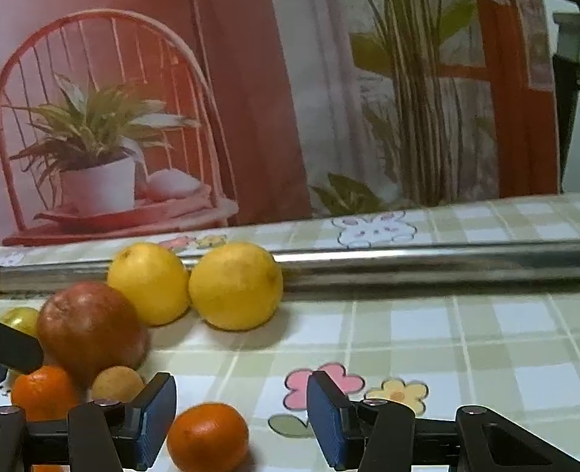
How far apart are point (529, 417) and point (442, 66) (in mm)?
520

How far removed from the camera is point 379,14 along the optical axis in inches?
22.16

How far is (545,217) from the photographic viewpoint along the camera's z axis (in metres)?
0.38

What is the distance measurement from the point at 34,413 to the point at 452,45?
0.63 m

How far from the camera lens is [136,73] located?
0.63 m

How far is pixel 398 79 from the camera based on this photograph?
59.5cm

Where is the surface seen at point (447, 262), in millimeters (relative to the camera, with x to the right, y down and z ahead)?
(103, 16, 284)

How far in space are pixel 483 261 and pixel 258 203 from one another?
0.46 meters

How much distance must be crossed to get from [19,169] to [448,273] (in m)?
0.74

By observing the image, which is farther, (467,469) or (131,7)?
(131,7)

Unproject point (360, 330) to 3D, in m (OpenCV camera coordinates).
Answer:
(0.043, 0.056, 0.269)

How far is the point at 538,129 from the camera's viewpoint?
0.58m

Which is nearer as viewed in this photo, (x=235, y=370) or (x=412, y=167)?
(x=235, y=370)

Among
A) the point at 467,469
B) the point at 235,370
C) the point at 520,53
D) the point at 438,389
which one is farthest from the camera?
the point at 520,53

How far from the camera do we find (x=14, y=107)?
25.93 inches

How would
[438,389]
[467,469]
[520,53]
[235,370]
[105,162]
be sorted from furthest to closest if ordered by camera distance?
1. [105,162]
2. [520,53]
3. [235,370]
4. [438,389]
5. [467,469]

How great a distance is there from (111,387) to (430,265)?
207 mm

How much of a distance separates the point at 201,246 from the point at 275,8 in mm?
358

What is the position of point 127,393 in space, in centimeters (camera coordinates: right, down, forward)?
(-8.4, 8.2, 21.6)

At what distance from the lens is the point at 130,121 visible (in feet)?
2.15

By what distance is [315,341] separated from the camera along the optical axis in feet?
0.88

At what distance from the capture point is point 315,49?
1.948 ft

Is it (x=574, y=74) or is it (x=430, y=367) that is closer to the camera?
(x=430, y=367)
